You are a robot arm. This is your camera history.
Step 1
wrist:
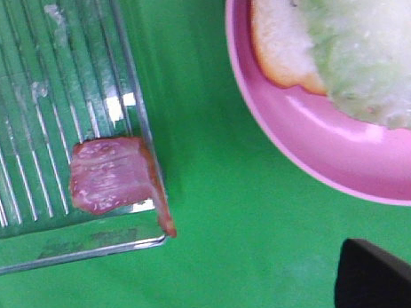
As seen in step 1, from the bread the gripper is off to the left.
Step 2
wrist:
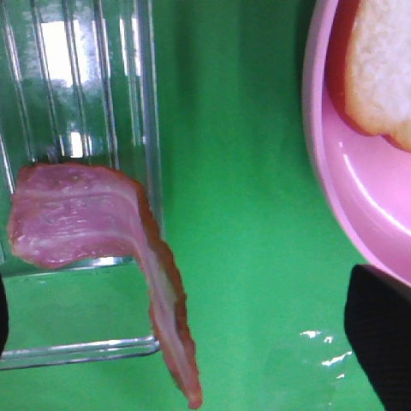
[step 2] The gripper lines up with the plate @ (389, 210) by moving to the right.
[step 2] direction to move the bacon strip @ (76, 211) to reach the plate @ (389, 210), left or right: right
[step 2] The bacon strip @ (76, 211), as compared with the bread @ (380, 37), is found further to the left in the image.
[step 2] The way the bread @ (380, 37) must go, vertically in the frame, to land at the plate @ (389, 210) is down.
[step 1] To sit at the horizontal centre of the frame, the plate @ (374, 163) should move left.
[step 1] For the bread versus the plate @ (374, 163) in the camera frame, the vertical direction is up.
